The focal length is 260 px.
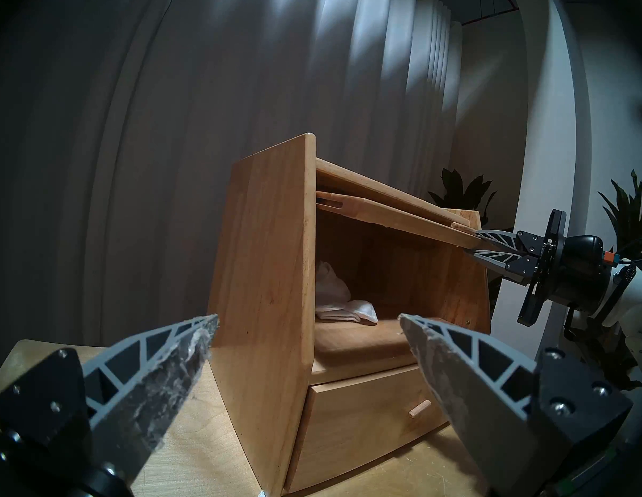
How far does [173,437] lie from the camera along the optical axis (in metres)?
0.28

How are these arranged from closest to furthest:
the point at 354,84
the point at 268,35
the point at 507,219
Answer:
the point at 268,35 → the point at 354,84 → the point at 507,219

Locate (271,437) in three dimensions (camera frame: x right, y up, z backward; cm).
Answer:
(-4.9, -19.2, -24.2)

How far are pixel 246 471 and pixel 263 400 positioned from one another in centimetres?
10.2

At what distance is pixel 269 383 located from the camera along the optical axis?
0.26 m

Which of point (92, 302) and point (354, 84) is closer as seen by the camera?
point (92, 302)

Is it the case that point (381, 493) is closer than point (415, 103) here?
Yes

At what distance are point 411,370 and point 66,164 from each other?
108.4 centimetres

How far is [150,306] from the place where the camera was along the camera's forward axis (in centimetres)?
88.6

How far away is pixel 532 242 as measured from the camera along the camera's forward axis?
28.5cm

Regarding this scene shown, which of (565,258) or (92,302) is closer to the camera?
(565,258)

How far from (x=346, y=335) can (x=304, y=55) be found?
125.4cm

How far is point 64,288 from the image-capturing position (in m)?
0.71

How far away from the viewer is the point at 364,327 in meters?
0.37

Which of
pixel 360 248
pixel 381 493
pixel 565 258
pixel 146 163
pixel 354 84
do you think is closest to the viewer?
pixel 565 258

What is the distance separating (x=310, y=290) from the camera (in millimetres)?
231

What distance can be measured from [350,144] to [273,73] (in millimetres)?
486

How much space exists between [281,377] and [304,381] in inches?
1.22

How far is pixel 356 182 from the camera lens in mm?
314

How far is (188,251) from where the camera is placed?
36.92 inches

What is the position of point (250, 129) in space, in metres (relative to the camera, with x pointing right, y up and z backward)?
(-0.287, 0.490, -1.028)

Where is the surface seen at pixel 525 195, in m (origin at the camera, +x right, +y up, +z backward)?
(0.809, 0.210, -0.932)

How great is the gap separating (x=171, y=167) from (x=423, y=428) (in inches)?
40.55
